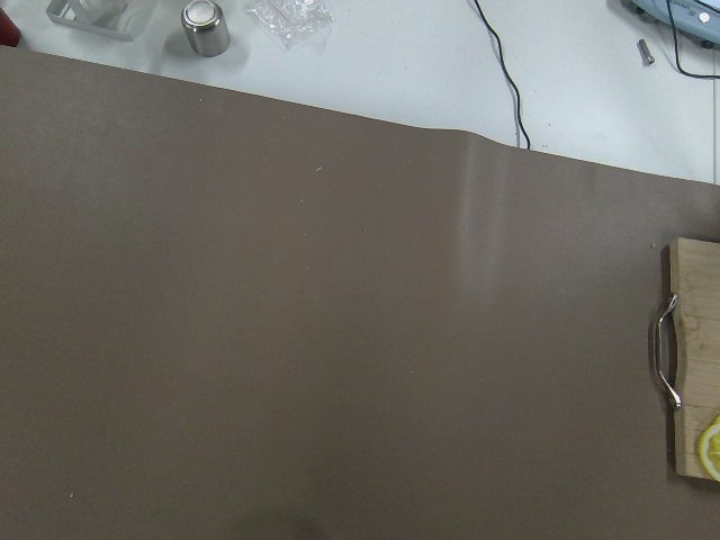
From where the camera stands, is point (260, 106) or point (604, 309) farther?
point (260, 106)

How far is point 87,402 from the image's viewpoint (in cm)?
50.4

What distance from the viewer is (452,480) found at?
0.493 metres

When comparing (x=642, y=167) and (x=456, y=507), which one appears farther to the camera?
(x=642, y=167)

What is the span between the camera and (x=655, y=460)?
505 millimetres

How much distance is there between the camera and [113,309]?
1.744 feet

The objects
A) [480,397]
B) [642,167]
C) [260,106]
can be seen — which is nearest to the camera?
[480,397]

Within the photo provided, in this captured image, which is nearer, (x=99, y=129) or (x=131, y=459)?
(x=131, y=459)

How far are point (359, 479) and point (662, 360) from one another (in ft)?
1.079

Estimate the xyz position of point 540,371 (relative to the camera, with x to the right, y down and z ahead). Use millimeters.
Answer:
(181, 99, 527)

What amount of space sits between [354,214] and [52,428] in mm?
365

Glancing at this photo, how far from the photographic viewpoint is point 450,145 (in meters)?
0.601

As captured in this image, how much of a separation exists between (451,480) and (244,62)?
0.619m

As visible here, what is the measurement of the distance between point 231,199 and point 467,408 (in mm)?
331

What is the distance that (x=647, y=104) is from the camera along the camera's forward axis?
0.753 meters

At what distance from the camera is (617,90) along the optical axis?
2.488 feet

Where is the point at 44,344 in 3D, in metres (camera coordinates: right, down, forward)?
(-0.314, 0.071, 0.519)

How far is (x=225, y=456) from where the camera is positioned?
493 millimetres

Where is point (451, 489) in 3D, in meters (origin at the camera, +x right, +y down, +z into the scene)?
(0.085, 0.203, 0.491)

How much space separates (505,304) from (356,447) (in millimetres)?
211

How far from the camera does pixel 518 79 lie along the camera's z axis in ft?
2.492

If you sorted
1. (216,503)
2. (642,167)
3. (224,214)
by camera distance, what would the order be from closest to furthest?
(216,503) < (224,214) < (642,167)

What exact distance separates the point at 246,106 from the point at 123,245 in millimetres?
211
